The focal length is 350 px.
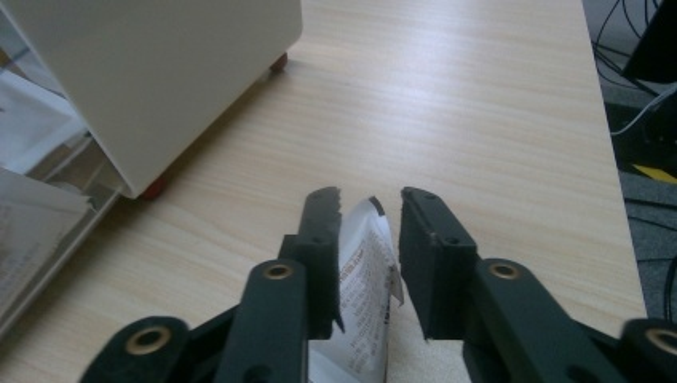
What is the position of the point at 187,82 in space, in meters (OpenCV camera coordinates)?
(-0.065, -0.047, 0.150)

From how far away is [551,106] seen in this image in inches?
8.34

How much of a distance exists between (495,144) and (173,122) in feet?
0.534

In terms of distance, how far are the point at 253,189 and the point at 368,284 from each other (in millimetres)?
80

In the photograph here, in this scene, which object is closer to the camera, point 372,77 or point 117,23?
point 117,23

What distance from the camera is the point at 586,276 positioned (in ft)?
0.459

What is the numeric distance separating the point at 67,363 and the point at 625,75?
1619mm

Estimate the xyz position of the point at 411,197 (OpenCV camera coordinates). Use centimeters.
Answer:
(2.0, 0.2, 9.7)

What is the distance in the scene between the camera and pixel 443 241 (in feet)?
0.239

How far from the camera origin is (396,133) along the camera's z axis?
0.196 metres

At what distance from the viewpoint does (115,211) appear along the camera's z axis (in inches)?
6.40

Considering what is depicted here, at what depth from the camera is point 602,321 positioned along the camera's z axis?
12.8cm

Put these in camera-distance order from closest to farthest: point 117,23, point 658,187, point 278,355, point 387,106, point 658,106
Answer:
point 278,355
point 117,23
point 387,106
point 658,187
point 658,106

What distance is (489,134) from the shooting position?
0.195 meters

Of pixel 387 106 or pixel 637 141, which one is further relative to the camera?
pixel 637 141

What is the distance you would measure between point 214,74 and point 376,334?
135 millimetres

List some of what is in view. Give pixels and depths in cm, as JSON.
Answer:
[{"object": "white printed sachet", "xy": [363, 264], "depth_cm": 12.4}, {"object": "box", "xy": [162, 72], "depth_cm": 13.6}]

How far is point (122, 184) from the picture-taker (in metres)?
0.138
